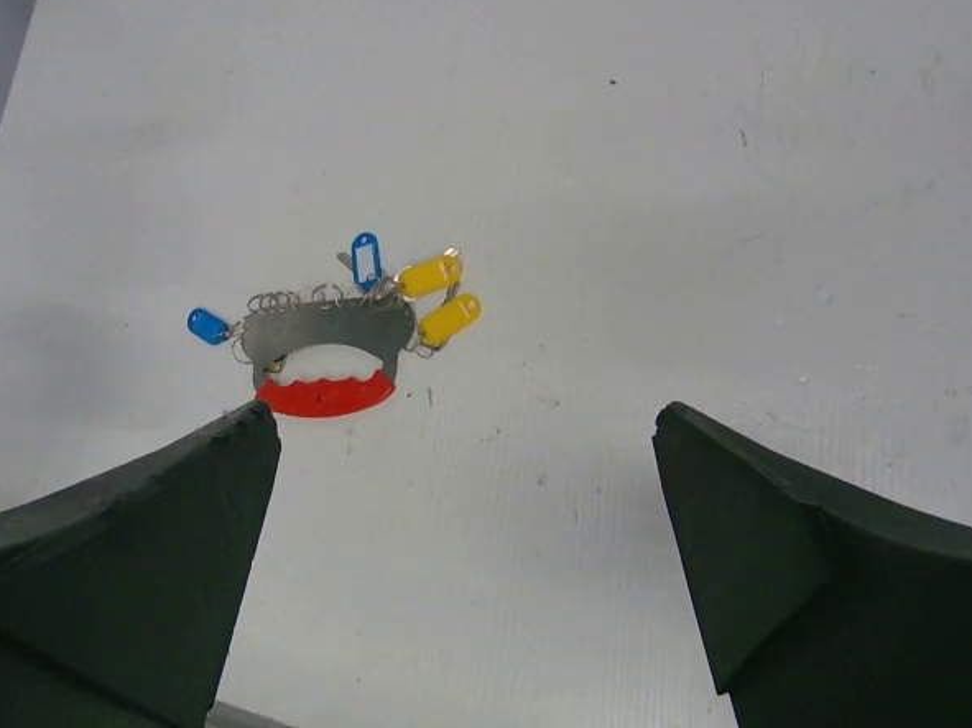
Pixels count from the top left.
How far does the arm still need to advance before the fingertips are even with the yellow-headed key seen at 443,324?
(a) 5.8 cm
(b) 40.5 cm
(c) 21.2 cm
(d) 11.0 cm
(c)
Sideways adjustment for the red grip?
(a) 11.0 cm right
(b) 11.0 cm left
(b)
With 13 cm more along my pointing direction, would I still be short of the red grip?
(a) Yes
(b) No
(a)
